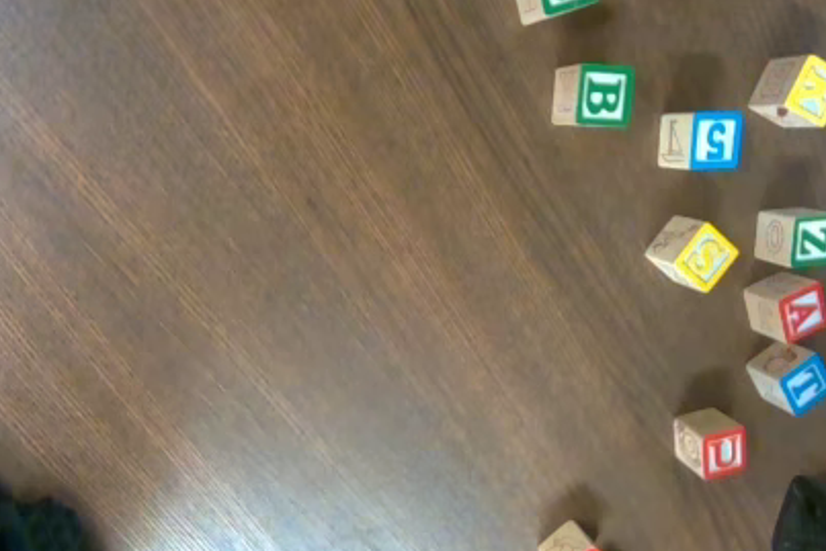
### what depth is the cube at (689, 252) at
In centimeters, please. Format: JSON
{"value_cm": 37.1}

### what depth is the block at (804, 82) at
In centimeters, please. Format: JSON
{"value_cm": 36.0}

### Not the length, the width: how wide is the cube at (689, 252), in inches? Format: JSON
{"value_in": 1.6}

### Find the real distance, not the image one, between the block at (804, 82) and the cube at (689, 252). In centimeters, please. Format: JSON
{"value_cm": 11.0}

